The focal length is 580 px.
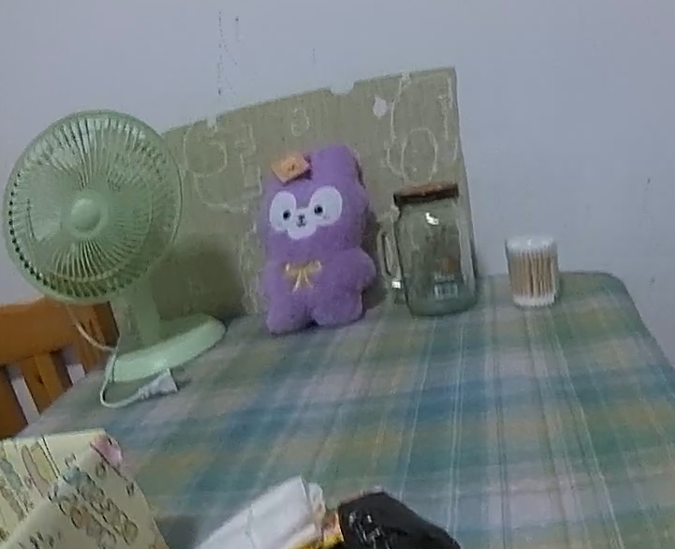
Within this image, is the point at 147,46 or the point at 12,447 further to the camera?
the point at 147,46

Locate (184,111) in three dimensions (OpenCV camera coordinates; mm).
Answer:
(-216, -228, 759)

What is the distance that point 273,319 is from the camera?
688mm

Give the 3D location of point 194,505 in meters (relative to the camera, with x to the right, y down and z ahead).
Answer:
(-0.107, 0.153, 0.375)

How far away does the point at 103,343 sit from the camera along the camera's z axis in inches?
33.08

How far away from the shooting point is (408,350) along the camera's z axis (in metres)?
0.551

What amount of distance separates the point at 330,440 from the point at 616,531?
0.224 metres

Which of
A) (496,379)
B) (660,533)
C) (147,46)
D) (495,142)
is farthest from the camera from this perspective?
(147,46)

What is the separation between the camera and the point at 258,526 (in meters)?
0.262

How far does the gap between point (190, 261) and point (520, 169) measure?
0.461 m

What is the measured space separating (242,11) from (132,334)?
0.451m

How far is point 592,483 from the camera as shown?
290mm

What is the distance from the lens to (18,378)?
36.95 inches

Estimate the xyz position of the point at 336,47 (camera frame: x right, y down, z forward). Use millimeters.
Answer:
(-16, -288, 694)

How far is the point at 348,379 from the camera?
1.691 feet

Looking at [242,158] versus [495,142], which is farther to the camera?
[242,158]

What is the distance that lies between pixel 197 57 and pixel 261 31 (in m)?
0.095

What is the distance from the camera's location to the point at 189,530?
1.135ft

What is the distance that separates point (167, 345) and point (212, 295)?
0.135 m

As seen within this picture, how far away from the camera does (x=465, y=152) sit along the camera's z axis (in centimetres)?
69.0

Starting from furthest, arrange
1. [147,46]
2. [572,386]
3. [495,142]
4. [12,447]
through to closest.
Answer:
1. [147,46]
2. [495,142]
3. [572,386]
4. [12,447]

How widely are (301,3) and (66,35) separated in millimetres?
376
